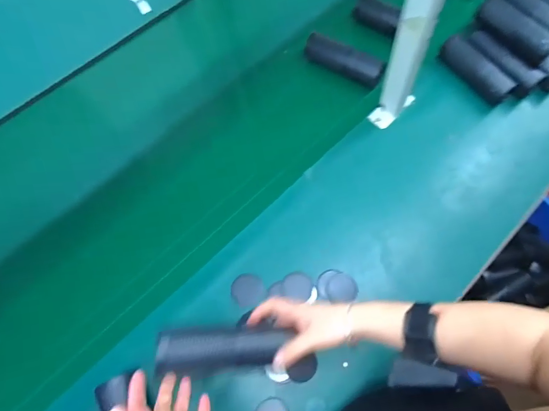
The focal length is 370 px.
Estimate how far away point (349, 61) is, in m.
0.716
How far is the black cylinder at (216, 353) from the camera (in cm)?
44.6
